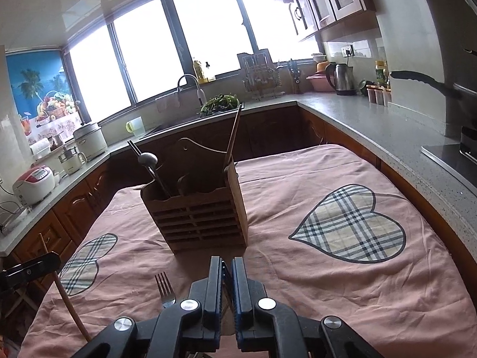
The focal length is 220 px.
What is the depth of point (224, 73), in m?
1.719
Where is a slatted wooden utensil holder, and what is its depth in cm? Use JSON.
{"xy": [205, 213], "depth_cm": 33.3}
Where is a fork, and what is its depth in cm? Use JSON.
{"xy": [164, 286], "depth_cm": 32.5}
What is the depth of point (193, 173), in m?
0.354
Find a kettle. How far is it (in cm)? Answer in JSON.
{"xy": [341, 71], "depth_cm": 105.4}
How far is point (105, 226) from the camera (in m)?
0.554
